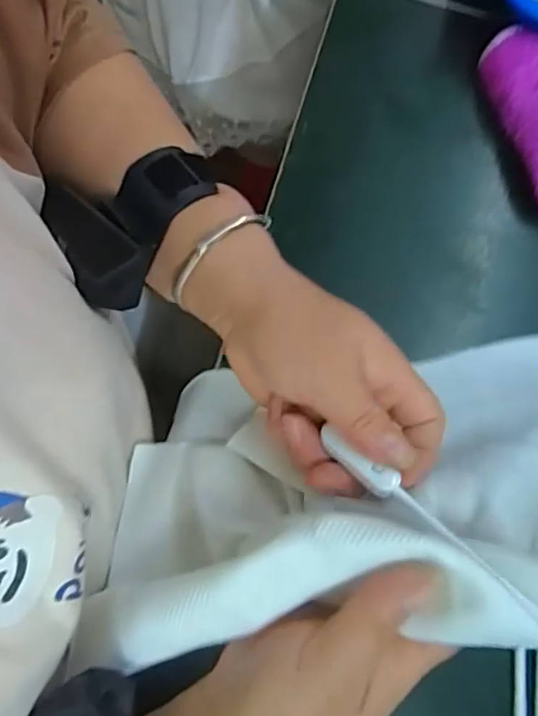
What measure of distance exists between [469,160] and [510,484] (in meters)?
0.237

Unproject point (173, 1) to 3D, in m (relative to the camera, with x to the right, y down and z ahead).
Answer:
(-0.111, -0.416, 0.671)

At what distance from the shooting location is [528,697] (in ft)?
0.987

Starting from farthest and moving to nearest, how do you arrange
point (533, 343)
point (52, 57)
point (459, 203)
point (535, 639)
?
point (459, 203) → point (533, 343) → point (52, 57) → point (535, 639)

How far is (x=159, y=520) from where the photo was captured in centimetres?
30.5

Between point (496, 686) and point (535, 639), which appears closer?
point (535, 639)

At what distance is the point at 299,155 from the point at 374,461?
23.1cm

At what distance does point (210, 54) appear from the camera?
28.01 inches

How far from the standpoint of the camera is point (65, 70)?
287 millimetres

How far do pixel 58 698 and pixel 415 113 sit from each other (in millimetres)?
403

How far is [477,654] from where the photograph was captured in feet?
1.019

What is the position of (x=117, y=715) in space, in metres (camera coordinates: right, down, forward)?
(-0.060, 0.143, 0.229)

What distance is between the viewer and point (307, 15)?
0.604 meters

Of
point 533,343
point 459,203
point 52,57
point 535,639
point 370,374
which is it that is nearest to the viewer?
point 535,639

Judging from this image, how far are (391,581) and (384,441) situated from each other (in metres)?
0.057

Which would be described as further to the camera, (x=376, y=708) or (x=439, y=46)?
(x=439, y=46)

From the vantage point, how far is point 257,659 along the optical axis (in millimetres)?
235

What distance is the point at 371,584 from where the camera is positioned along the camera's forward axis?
220 mm

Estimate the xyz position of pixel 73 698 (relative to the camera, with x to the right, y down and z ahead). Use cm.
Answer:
(-7.6, 13.4, 22.5)

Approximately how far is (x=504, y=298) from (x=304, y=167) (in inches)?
6.26

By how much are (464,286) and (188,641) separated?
261 mm

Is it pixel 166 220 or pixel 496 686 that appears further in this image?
pixel 496 686

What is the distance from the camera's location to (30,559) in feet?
0.738
